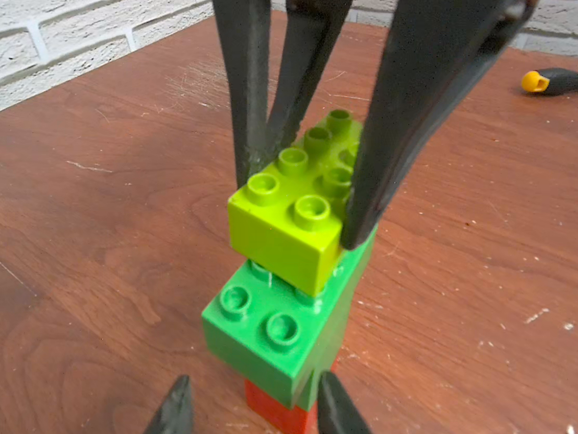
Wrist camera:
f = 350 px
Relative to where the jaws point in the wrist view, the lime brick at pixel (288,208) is 4.0 centimetres up.
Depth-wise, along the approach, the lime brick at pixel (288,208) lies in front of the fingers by 1.9 centimetres.
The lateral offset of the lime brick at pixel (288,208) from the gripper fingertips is 0.8 centimetres right.
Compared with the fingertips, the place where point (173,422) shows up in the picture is lower.
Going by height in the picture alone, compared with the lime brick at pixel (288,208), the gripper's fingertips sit lower.
